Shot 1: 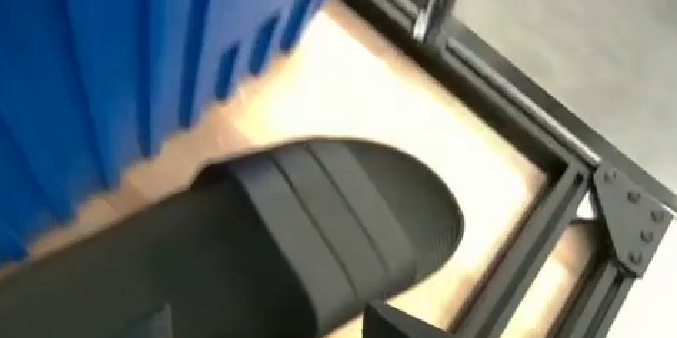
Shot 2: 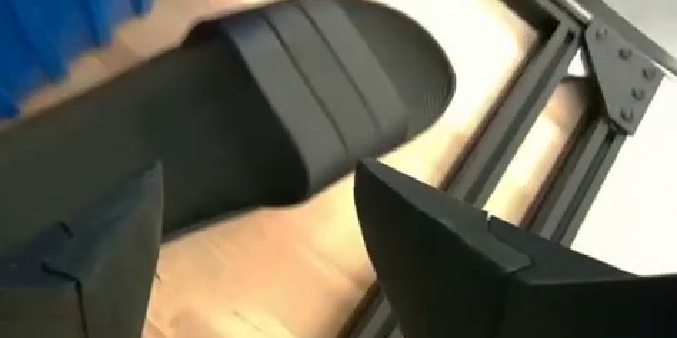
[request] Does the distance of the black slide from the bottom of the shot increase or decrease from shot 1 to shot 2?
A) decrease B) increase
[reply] B) increase
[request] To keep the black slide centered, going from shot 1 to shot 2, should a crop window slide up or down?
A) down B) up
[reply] B) up
